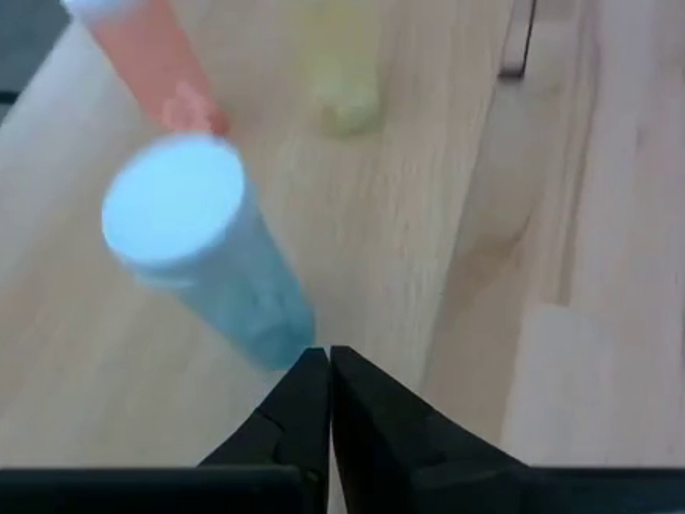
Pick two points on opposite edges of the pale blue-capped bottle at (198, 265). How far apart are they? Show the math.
True span ≈ 2.2 cm
Endpoints: (152, 287), (268, 232)
Span in the image = √((268 − 152)² + (287 − 232)²) = 128 px
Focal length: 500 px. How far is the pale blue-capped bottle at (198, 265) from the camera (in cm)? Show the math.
Depth = focal length × true span / span in the image = 500 × 2.2 / 128 = 8.6 cm
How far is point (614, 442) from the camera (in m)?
0.226
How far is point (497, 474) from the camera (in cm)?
3.8
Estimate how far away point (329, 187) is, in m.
0.152
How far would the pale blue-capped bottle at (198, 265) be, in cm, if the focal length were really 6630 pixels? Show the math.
Depth = focal length × true span / span in the image = 6630 × 2.2 / 128 = 114.0 cm
